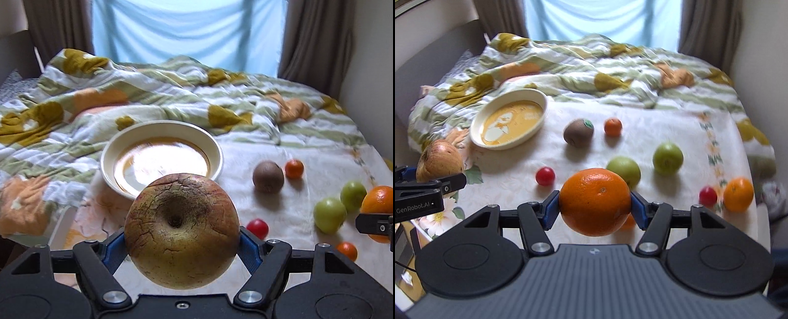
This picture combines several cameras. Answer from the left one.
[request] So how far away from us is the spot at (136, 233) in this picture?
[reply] approx. 10.9 cm
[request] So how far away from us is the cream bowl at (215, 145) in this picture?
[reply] approx. 38.4 cm
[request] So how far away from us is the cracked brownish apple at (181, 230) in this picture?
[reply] approx. 10.8 cm
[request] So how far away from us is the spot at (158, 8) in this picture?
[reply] approx. 124.5 cm
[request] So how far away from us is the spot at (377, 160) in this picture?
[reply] approx. 43.6 cm
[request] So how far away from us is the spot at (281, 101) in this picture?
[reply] approx. 94.7 cm
